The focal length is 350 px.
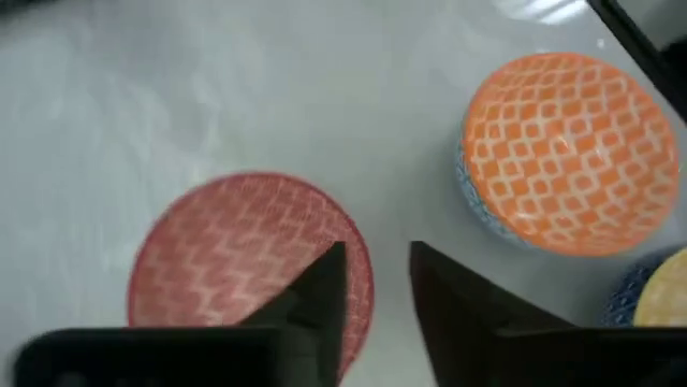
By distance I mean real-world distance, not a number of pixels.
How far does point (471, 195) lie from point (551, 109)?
0.315 ft

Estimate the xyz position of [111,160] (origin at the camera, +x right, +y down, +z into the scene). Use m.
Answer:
(-0.165, -0.025, 0.241)

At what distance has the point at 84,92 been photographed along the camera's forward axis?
0.830 feet

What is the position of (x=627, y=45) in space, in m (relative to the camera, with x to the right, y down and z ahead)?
(0.223, -0.119, 0.273)

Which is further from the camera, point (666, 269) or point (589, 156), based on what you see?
point (589, 156)

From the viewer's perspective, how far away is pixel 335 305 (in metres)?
0.073

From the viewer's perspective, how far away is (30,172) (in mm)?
238

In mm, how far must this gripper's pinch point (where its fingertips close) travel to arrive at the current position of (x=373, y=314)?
125

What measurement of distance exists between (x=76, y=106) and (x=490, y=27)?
31.9cm

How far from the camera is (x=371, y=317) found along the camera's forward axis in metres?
0.219

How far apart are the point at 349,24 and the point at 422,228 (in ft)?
0.553

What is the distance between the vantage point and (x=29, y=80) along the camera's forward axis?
254 millimetres

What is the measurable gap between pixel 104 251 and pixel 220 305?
3.49 inches

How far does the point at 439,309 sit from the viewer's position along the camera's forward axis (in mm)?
79

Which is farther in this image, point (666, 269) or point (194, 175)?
point (194, 175)

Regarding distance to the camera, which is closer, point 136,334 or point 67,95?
point 136,334

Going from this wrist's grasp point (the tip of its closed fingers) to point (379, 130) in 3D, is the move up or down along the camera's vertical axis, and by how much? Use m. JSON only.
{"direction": "up", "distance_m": 0.066}

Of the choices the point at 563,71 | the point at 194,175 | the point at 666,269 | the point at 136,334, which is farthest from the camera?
the point at 194,175

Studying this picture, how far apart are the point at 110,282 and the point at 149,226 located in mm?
42

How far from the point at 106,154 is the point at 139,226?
59mm

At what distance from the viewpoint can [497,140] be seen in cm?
23.9

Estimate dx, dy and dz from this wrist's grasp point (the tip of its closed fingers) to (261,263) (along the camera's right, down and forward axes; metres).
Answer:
(-0.064, 0.024, 0.112)

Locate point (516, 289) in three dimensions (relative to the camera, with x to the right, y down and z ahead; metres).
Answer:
(0.112, 0.061, 0.226)

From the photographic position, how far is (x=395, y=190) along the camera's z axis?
0.241 m

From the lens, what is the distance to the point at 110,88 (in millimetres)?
254

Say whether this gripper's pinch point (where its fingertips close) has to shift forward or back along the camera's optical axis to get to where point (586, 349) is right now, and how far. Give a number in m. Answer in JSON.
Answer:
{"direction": "back", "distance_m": 0.072}

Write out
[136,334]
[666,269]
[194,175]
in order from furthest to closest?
[194,175]
[666,269]
[136,334]
